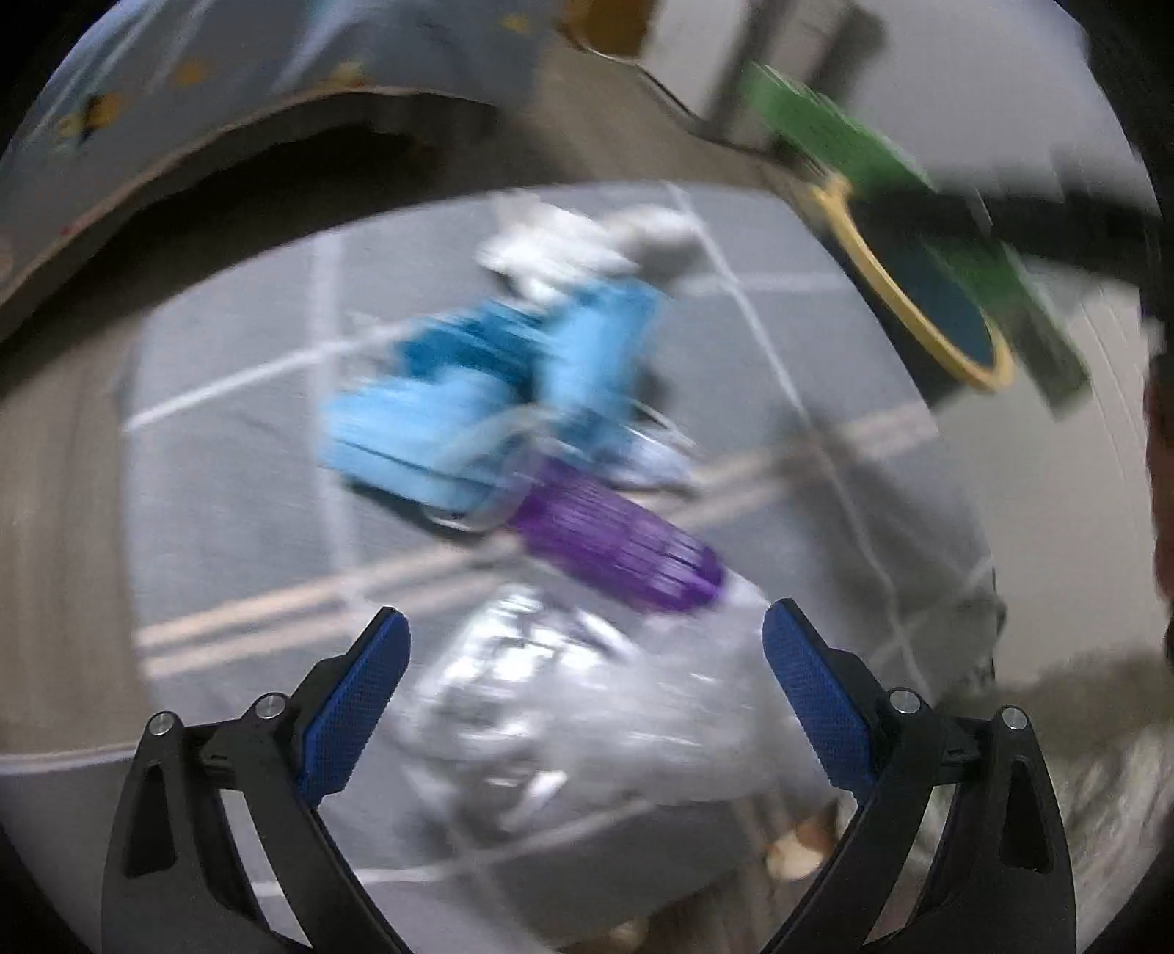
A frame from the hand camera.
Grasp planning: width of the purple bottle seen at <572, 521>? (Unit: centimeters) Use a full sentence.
The span of the purple bottle seen at <572, 521> from edge to edge is 3.6 centimeters.
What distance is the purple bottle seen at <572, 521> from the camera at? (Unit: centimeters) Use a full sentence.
The distance from the camera to the purple bottle seen at <572, 521> is 16.6 centimeters.
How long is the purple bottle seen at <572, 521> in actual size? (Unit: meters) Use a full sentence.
Measured end to end, the purple bottle seen at <572, 521> is approximately 0.082 meters.
